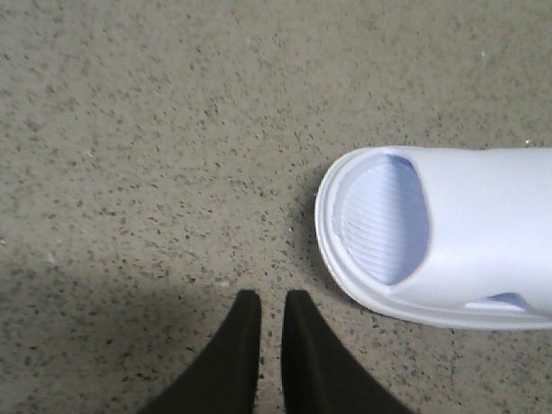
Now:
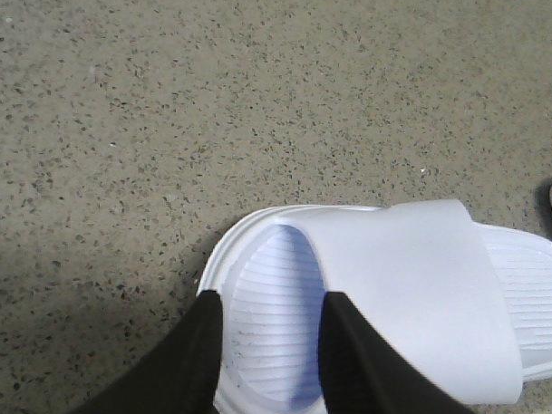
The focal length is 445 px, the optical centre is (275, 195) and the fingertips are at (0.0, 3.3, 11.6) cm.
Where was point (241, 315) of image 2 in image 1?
[351, 213]
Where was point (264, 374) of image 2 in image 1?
[367, 257]
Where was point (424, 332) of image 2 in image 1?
[512, 236]
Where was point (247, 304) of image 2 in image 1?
[356, 207]
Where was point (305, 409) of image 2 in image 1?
[399, 283]
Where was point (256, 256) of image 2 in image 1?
[366, 175]
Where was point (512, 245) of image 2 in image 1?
out of view
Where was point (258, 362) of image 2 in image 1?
[363, 248]
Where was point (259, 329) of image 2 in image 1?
[364, 227]
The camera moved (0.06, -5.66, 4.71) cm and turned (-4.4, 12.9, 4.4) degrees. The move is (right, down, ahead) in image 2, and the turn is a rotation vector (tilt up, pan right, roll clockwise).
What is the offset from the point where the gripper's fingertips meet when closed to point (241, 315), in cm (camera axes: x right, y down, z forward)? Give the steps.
Match in image 1: (351, 213)
Lens distortion: small
Without the rotation = (351, 213) rotated by (4.4, -12.9, -4.4) degrees = (250, 177)
Disparity in y = 177 − 315 = -138 px
Pixels from centre = 177 − 195 = -18 px
Depth = (focal length × move down − pixels from centre × move ahead) / disparity = (445 × (-5.66) − (-18) × 4.71) / (-138) = (-2518.7 − (-84.78)) / (-138) = -2433.92 / (-138) = 17.6 cm
Right of the camera = (x − centre x) × depth / focal length = (241 − 275) × 17.6 / 445 = -1.3 cm
Down from the camera = (y − centre y) × depth / focal length = (315 − 195) × 17.6 / 445 = 4.7 cm
From the fingertips = (right, down, depth) − fingertips = (-1.3, 4.7, 17.6) − (0.0, 3.3, 11.6) = (-1.3, 1.4, 6.0) cm
Is that point where the fingertips would close? no
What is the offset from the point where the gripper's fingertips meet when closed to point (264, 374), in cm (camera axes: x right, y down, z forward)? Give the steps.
Match in image 1: (367, 257)
Lens distortion: small
Without the rotation = (367, 257) rotated by (4.4, -12.9, -4.4) degrees = (268, 218)
Disparity in y = 218 − 374 = -156 px
Pixels from centre = 218 − 195 = 23 px
Depth = (focal length × move down − pixels from centre × move ahead) / disparity = (445 × (-5.66) − 23 × 4.71) / (-156) = (-2518.7 − 108.33) / (-156) = -2627.03 / (-156) = 16.8 cm
Right of the camera = (x − centre x) × depth / focal length = (264 − 275) × 16.8 / 445 = -0.4 cm
Down from the camera = (y − centre y) × depth / focal length = (374 − 195) × 16.8 / 445 = 6.8 cm
From the fingertips = (right, down, depth) − fingertips = (-0.4, 6.8, 16.8) − (0.0, 3.3, 11.6) = (-0.4, 3.5, 5.2) cm
Is that point where the fingertips would close? no
